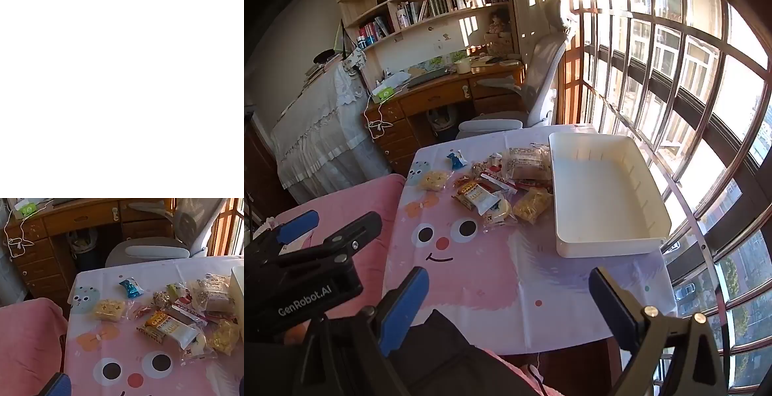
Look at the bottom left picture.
The distance between the lens and point (190, 216) is 912 mm.
The chair at (187, 220) sits 943 mm from the camera.
Seen from the camera, the desk at (88, 211) lies at a depth of 1159 mm.
Seen from the camera, of point (128, 326) and point (123, 222) the further one is point (123, 222).
The distance separating the chair at (187, 220) and point (128, 326) is roughly 711 mm.
